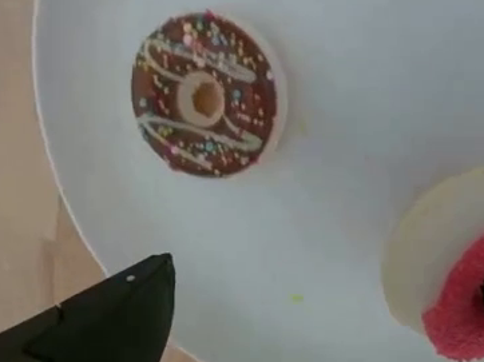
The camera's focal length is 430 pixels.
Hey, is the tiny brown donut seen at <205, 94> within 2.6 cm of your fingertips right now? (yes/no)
No
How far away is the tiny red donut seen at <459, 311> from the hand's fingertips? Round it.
It measures 0.03 m.
